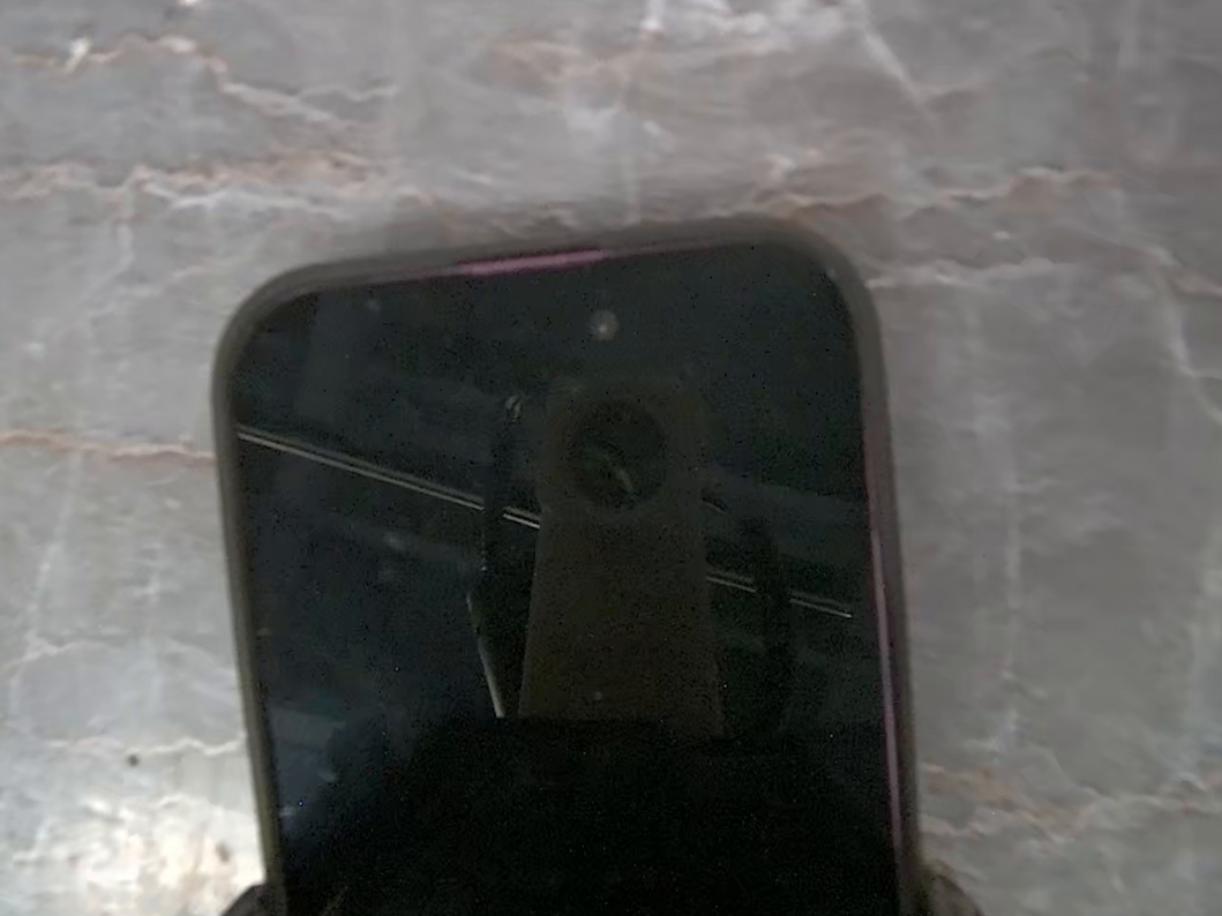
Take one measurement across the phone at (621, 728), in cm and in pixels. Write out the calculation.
Actual span ≈ 7.5 cm
Opposite edges: (254, 760), (904, 704)
Apparent span = √((904 - 254)² + (760 - 704)²) = 652 px
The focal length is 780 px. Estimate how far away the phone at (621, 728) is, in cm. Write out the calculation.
Distance from the camera = focal length · actual span / apparent span = 780 · 7.5 / 652 = 9.0 cm
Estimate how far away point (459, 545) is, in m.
0.090
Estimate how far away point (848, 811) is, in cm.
8.8
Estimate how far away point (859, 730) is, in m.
0.088
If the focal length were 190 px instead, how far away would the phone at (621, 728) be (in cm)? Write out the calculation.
Distance from the camera = focal length · actual span / apparent span = 190 · 7.5 / 652 = 2.2 cm
